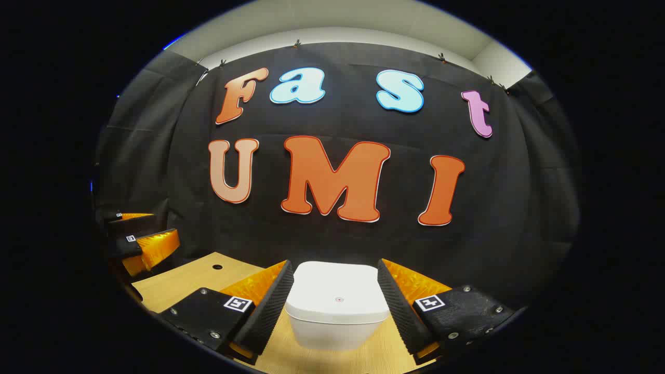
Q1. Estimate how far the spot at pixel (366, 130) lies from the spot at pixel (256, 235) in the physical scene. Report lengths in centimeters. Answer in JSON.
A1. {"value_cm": 64.6}

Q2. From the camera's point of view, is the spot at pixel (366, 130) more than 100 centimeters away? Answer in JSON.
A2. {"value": false}

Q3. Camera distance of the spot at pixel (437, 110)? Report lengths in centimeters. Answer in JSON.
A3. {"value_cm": 48.5}

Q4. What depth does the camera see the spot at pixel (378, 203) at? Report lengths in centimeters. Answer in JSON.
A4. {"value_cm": 55.6}

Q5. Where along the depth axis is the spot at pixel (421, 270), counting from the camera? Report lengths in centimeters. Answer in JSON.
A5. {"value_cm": 56.5}

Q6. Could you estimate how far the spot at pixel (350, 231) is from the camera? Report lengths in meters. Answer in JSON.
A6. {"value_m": 0.585}

